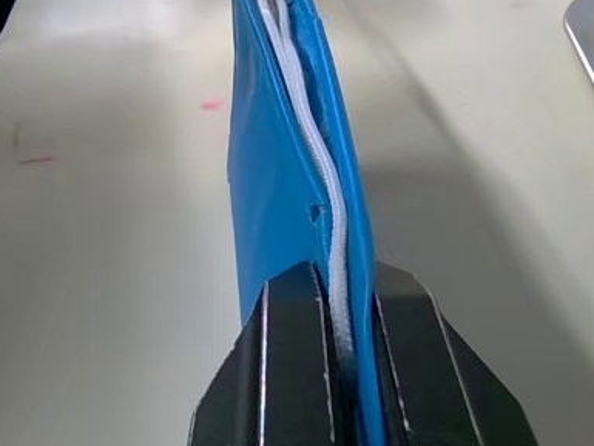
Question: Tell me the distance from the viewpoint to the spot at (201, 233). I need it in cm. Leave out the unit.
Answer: 20.1

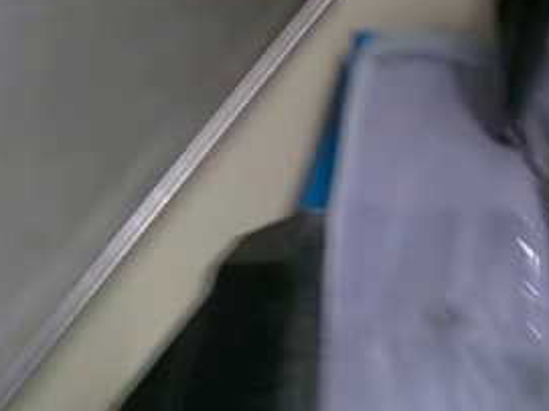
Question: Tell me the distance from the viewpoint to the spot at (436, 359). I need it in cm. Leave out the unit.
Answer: 17.1

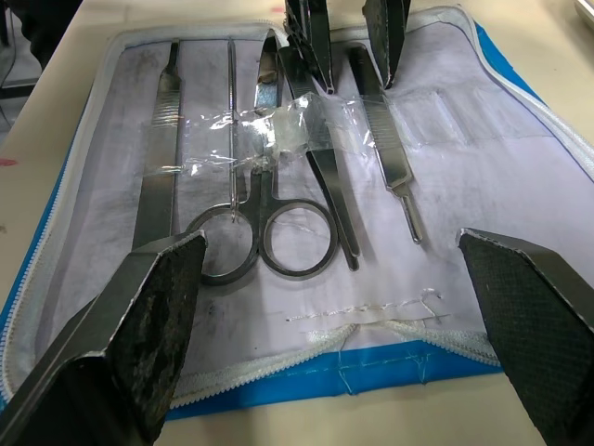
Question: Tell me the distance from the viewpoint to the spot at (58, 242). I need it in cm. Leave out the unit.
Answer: 10.1

